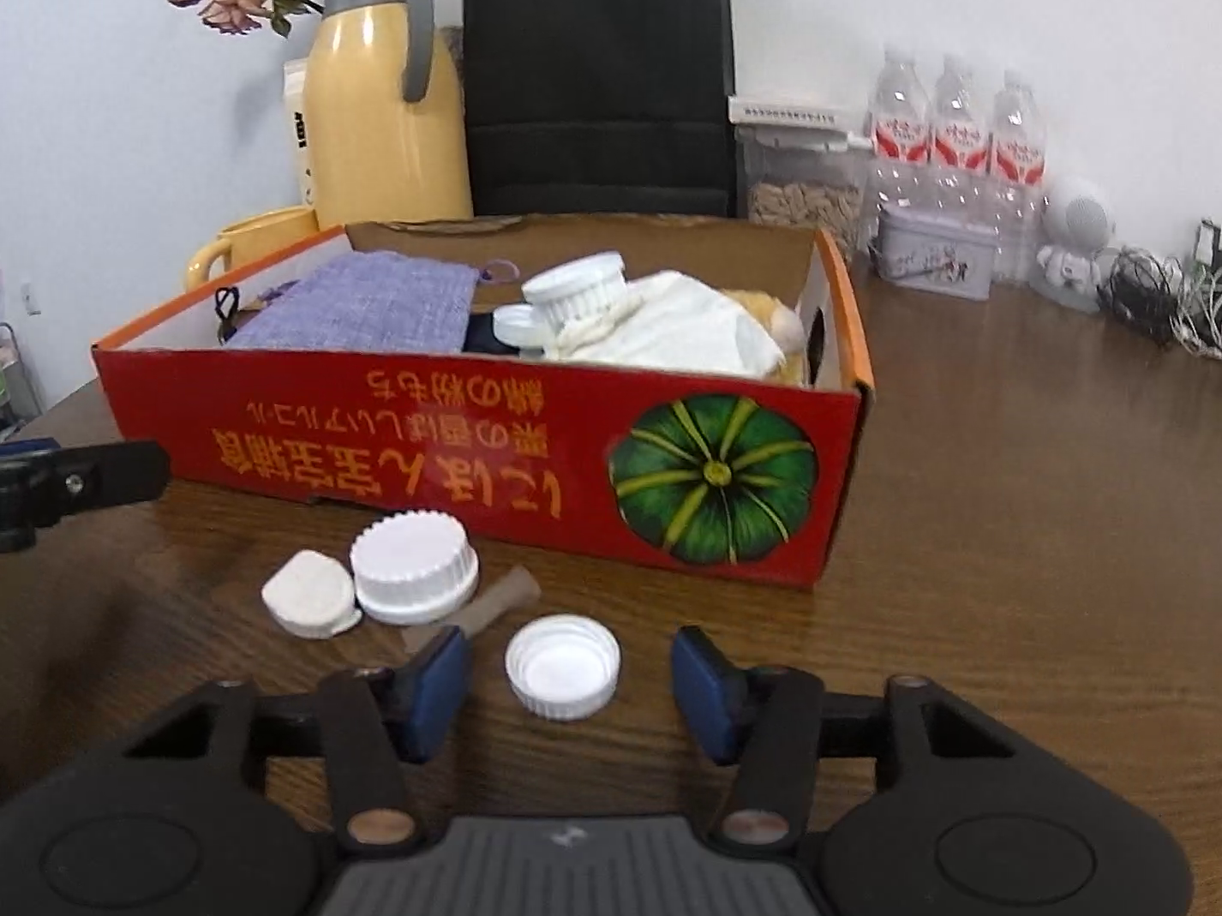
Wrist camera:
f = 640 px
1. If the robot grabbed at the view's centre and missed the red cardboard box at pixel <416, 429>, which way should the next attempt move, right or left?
left
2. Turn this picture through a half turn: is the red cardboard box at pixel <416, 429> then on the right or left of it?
right
